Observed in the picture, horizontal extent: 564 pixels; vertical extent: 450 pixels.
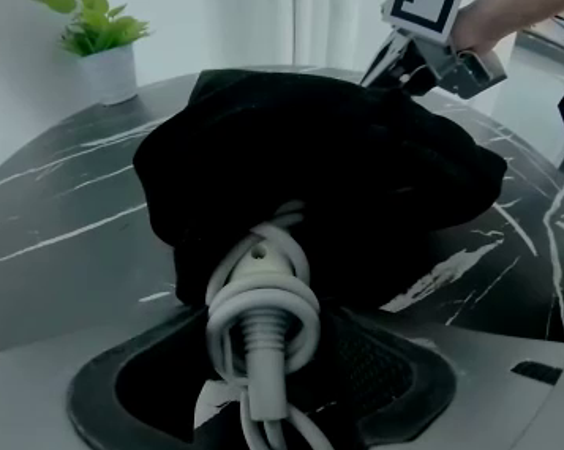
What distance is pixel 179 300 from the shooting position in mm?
123

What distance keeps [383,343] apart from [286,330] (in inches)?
1.43

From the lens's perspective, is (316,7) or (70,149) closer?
(70,149)

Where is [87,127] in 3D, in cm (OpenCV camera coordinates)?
(-30.1, -14.6, 28.0)

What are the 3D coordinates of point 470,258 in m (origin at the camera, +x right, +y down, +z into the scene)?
(0.126, 0.025, 0.142)

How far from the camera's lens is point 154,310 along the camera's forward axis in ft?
0.39

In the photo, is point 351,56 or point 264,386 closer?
point 264,386

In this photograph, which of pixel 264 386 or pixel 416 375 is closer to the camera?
pixel 416 375

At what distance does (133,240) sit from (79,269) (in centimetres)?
4.3

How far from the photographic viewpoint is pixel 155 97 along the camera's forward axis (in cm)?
35.2

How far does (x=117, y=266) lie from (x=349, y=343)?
14.0 centimetres

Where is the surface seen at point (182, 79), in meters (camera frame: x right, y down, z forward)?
(-0.210, -0.309, 0.423)

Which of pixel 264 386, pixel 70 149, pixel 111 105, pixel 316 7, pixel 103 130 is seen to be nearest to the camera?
pixel 264 386

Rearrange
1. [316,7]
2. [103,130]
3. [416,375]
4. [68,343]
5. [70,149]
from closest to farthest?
[416,375]
[68,343]
[70,149]
[103,130]
[316,7]

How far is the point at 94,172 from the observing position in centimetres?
19.9

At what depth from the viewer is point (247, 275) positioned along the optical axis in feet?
0.29

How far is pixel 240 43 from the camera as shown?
0.71 meters

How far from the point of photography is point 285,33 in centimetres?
55.1

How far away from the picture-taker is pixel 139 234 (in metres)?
0.15

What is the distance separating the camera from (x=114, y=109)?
0.32 meters

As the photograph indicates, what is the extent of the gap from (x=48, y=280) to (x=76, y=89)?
0.42 metres

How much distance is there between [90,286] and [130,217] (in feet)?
0.20

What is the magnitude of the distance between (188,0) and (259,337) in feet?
2.87
